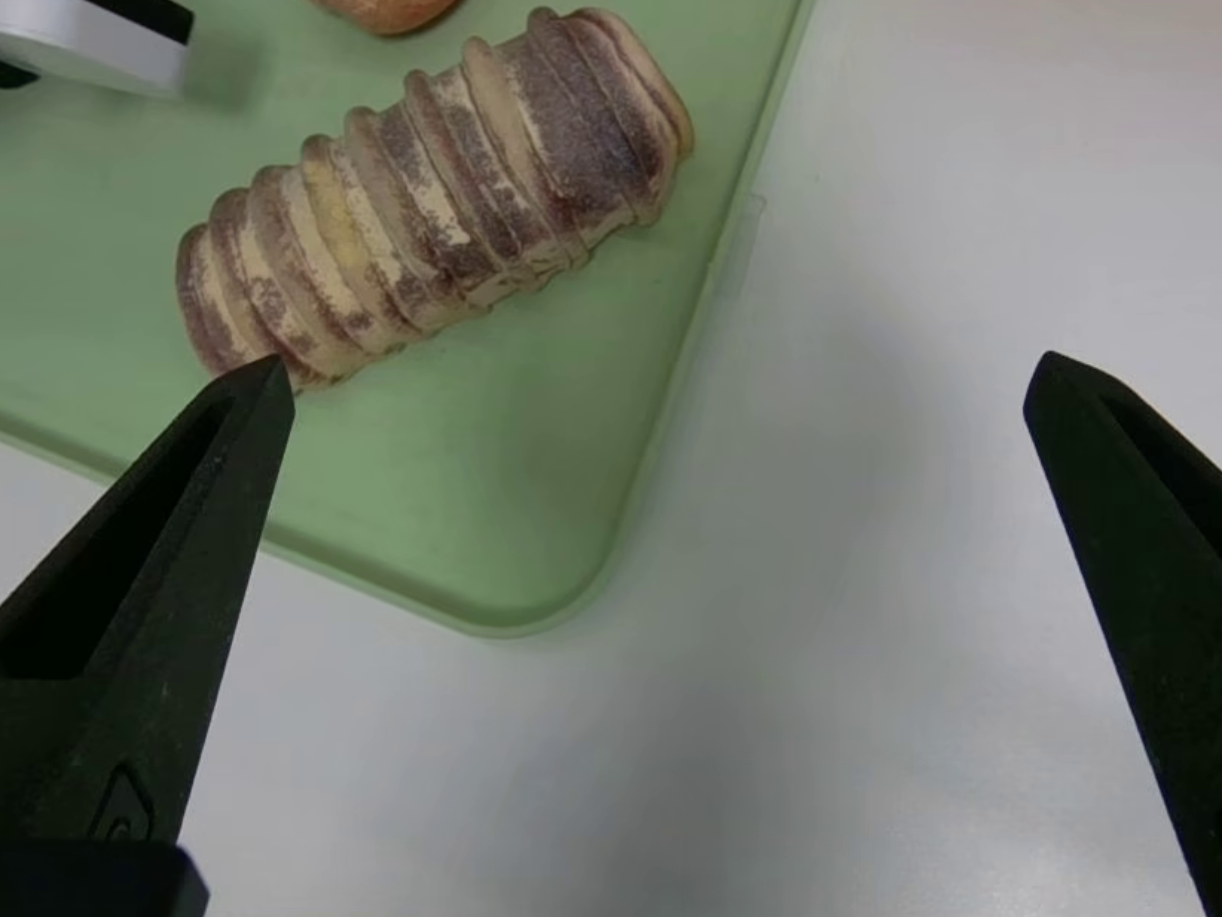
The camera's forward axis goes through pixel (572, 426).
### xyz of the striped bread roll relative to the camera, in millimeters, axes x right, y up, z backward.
[-27, 62, -248]

